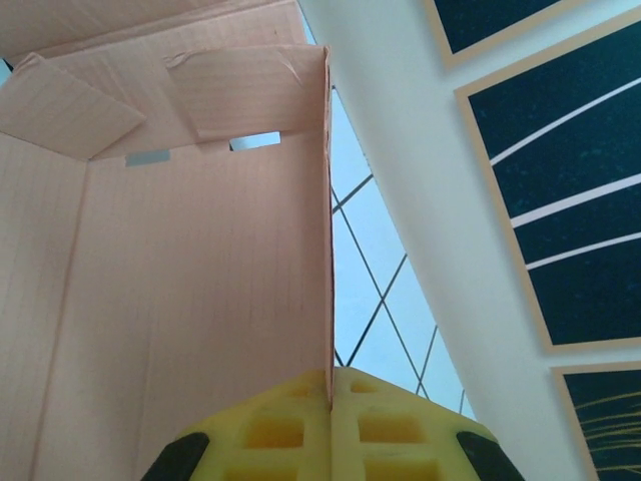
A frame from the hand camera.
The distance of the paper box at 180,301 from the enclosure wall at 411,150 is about 35.9 centimeters.
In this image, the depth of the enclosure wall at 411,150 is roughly 43.8 centimeters.
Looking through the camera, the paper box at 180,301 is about 13.5 centimeters away.
